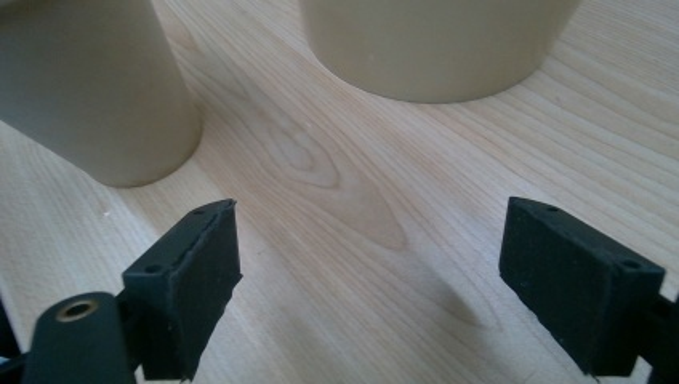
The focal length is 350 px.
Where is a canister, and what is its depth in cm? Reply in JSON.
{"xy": [436, 45], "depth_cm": 13.5}
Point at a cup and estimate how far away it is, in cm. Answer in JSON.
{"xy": [95, 88], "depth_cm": 10.3}
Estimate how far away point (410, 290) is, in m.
0.119
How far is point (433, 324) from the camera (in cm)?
11.3
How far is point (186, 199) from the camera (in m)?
0.142
